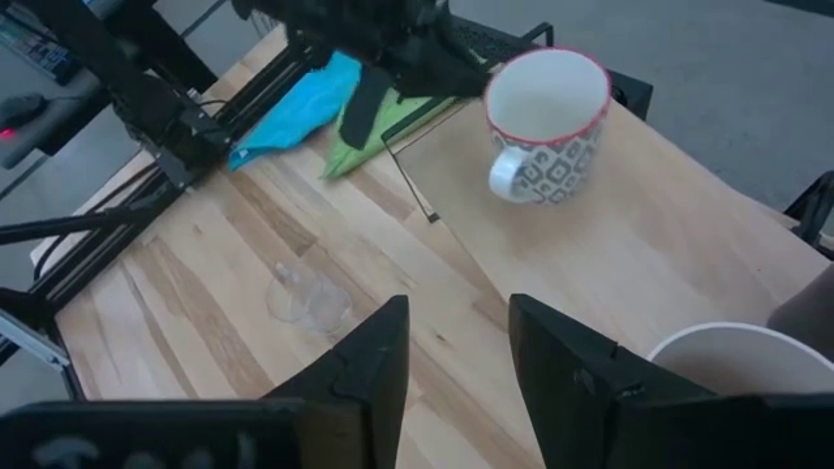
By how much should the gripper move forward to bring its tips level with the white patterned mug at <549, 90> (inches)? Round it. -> 9 inches
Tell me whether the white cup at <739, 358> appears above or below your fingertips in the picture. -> below
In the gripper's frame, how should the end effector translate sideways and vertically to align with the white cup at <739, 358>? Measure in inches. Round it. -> 6 inches right / 3 inches down
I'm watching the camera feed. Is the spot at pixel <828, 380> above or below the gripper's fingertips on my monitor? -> below
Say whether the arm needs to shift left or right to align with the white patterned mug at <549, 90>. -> right
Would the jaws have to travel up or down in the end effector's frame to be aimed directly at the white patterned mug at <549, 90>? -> up
